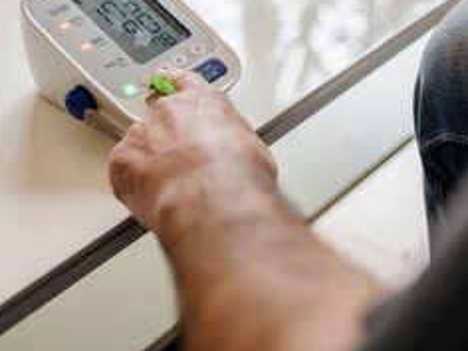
what is distance of the blood pressure monitor to the camera
Give it in centimetres. Tell me briefly.
Estimated at 94.5 centimetres.
